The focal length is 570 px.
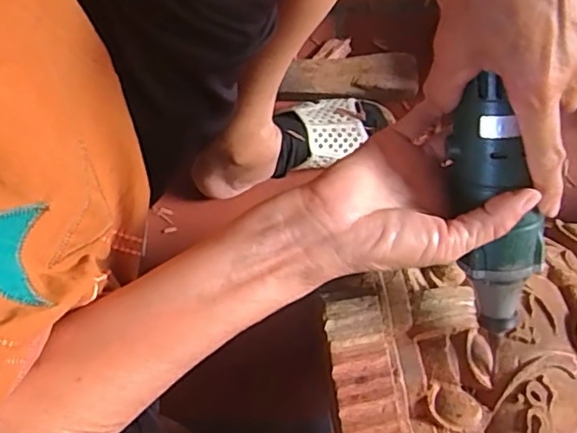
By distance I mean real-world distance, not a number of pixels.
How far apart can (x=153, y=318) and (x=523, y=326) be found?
0.857 feet

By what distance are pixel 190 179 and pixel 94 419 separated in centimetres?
38.3

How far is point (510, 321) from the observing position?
14.69 inches

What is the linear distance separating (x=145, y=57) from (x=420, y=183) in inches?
8.03

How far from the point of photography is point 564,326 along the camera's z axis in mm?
418

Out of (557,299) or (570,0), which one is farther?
(557,299)

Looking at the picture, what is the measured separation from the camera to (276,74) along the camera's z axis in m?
0.493

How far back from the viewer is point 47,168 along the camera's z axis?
11.13 inches

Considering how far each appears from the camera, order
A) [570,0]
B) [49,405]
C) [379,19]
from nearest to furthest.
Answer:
[570,0] → [49,405] → [379,19]

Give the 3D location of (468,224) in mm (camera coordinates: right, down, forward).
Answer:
(100, 5, 316)

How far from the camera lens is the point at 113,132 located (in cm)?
36.5

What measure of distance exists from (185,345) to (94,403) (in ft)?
0.173

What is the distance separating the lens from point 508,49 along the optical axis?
0.269 meters

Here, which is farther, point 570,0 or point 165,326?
point 165,326

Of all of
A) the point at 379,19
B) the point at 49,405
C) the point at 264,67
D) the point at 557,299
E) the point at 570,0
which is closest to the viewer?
the point at 570,0

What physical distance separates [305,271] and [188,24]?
0.593ft

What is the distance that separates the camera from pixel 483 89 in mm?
306

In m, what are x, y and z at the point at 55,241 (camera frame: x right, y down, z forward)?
(-0.124, 0.013, 0.307)

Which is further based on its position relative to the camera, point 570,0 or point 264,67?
point 264,67

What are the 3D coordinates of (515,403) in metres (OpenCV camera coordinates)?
(0.158, 0.130, 0.396)

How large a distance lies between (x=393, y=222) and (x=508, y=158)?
0.242 feet

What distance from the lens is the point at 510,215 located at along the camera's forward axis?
1.014ft

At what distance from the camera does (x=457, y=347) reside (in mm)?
411
